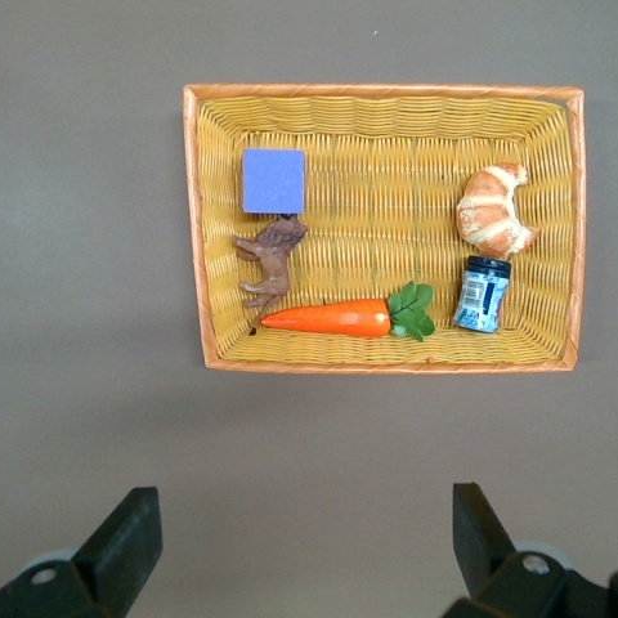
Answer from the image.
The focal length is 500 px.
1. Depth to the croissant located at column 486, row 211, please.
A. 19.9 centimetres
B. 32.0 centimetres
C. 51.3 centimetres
C
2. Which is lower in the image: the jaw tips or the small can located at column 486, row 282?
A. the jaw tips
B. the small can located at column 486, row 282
A
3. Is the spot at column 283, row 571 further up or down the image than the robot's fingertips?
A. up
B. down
B
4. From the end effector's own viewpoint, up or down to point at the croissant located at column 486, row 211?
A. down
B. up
B
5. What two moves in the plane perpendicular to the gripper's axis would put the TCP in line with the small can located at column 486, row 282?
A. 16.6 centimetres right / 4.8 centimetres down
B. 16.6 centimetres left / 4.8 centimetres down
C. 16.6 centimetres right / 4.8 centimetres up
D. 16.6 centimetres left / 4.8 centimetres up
C
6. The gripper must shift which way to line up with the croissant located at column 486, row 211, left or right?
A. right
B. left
A
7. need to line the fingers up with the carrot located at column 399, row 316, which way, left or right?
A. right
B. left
A
